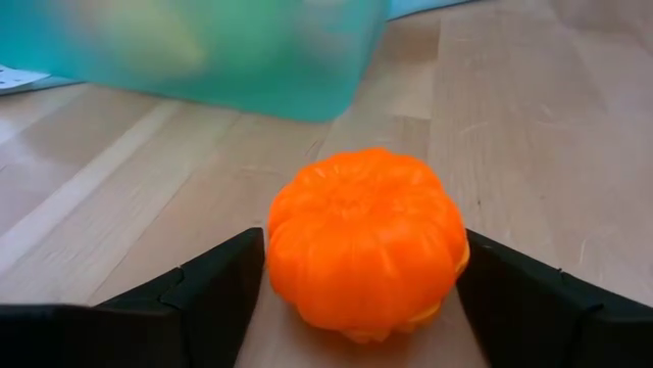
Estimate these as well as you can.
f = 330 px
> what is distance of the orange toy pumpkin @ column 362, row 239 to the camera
68 mm
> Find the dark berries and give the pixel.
I don't see the dark berries anywhere in the frame.
